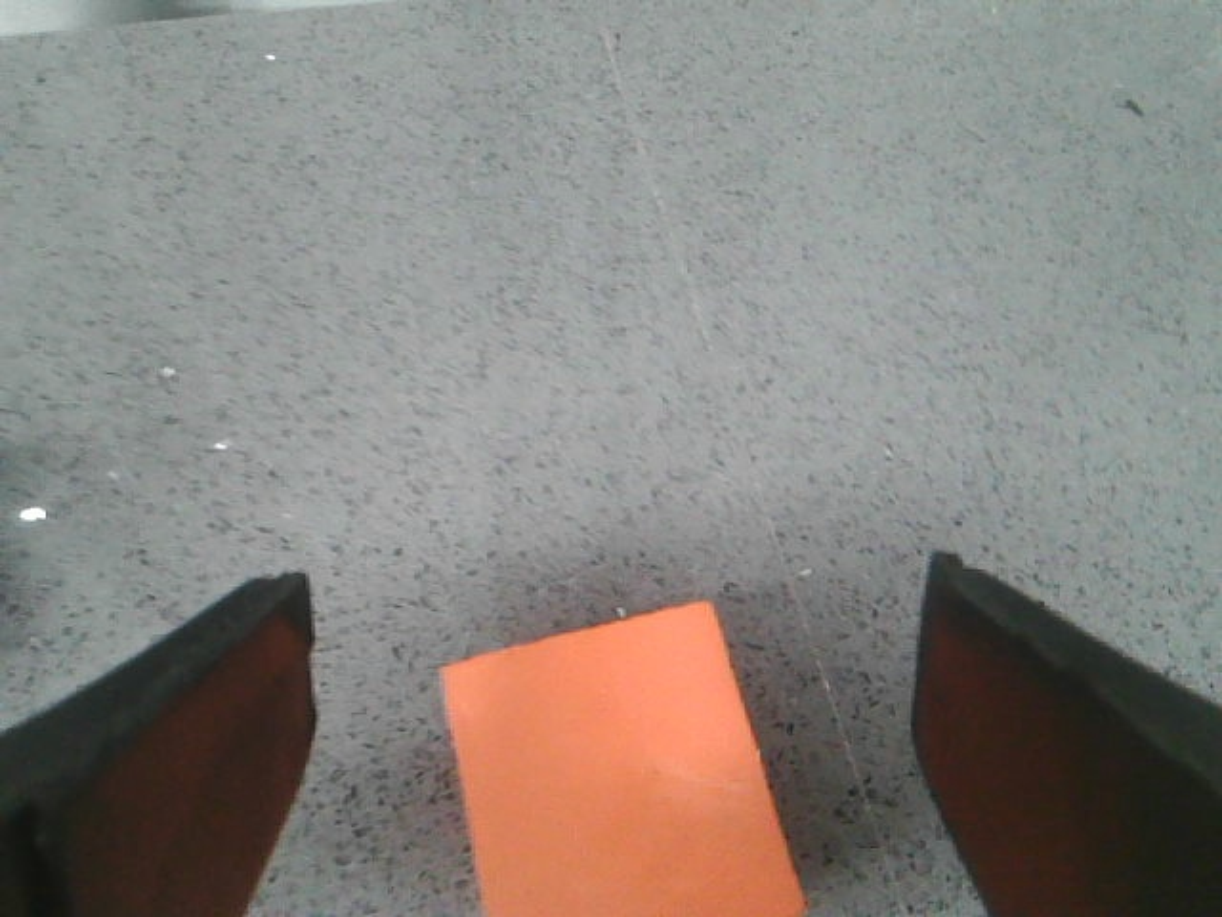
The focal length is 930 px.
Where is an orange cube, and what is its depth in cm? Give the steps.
Pixel: (617, 793)
Edge pixels: (469, 824), (759, 756)
Size in pixels = √((759 - 469)² + (824 - 756)²) = 298 px
Real size ≈ 5.7 cm
Distance = focal length · real size / size in pixels = 930 · 5.7 / 298 = 17.8 cm
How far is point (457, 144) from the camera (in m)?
0.35
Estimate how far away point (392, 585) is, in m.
0.26
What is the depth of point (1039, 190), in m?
0.36
